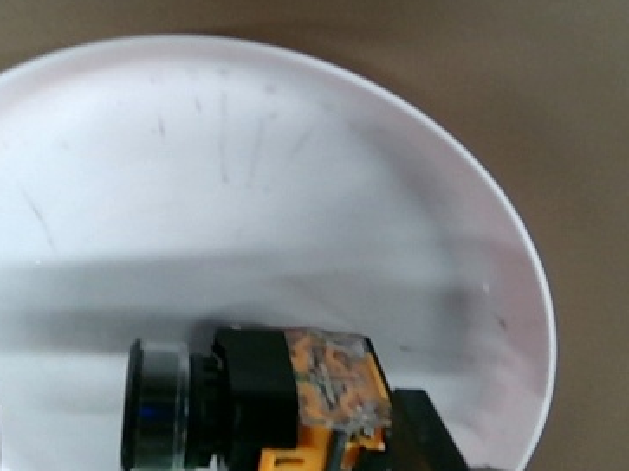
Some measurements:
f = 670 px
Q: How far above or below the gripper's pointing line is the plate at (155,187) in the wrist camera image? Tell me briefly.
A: Roughly 51 mm up.
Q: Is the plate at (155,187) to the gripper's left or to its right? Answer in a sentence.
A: For the plate at (155,187), it's left.
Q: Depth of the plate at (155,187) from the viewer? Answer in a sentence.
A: The plate at (155,187) sits about 175 mm away.
